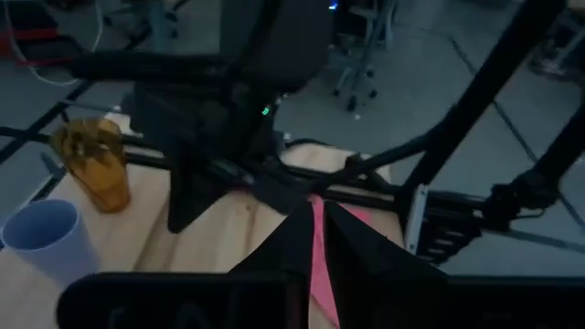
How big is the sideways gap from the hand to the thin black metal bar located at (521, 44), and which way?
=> right by 28.1 centimetres
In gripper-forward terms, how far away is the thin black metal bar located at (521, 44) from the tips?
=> 31.3 centimetres
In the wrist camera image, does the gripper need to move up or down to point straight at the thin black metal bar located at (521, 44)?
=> up
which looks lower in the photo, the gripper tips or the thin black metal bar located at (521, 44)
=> the gripper tips
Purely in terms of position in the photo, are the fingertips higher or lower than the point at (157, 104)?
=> lower
